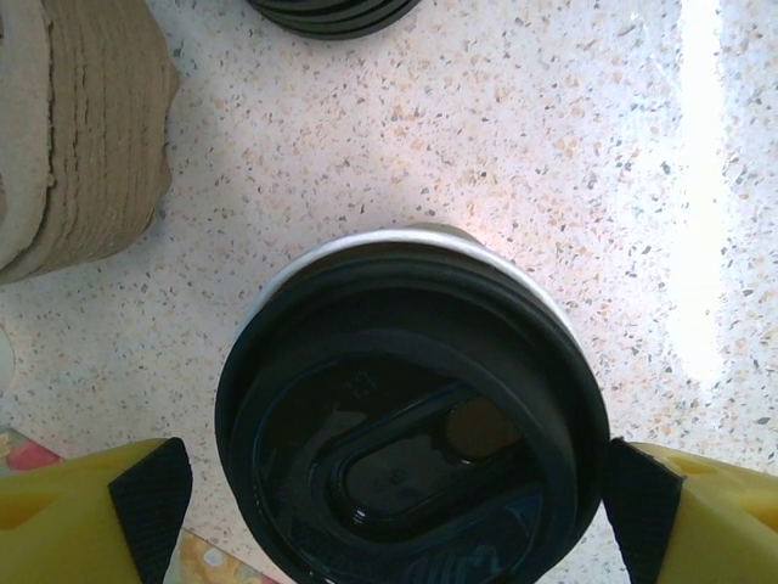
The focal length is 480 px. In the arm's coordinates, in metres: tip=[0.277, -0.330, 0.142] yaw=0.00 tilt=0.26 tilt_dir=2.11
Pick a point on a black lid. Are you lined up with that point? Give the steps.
Black lid: pixel (407, 414)
Spot straight below the gripper: (396, 459)
Error right in the picture ≈ 0.003 m
Error up in the picture ≈ 0.012 m
Picture right, in the arm's axes = (cos(yaw), sin(yaw)) = (cos(0.00), sin(0.00)) = (1.000, 0.000)
Picture up, in the arm's axes = (-sin(yaw), cos(yaw)) = (0.000, 1.000)
Move = error right × picture right + error up × picture up = 0.003 × (1.000, 0.000) + 0.012 × (0.000, 1.000) = (0.003, 0.012) m
Goal = tip + move = (0.277, -0.330) + (0.003, 0.012) = (0.280, -0.318) m
Length of the move = √(0.003² + 0.012²) = 0.012 m
Lined up (within 0.02 m)? 0.012 < 0.02, so yes
